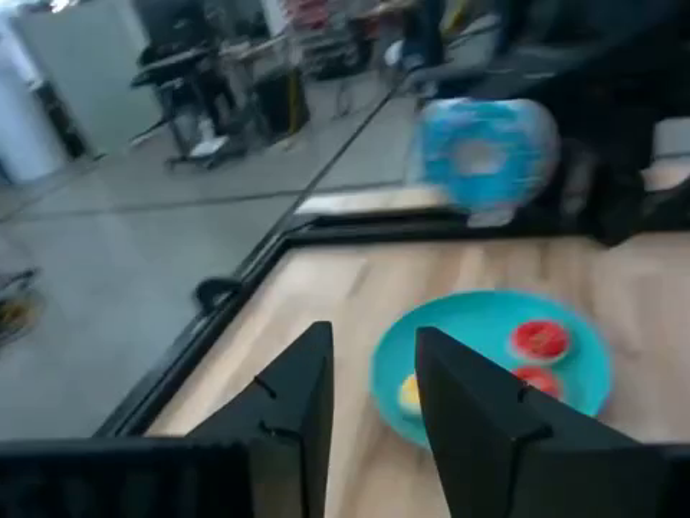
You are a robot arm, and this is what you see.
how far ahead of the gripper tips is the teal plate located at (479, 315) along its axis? ~335 mm
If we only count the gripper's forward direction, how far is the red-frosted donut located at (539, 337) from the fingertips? ~270 mm
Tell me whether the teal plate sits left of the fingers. no
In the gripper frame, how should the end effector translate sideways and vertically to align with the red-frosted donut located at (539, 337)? right: 169 mm; down: 147 mm
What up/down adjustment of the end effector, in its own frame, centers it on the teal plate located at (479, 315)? down: 158 mm
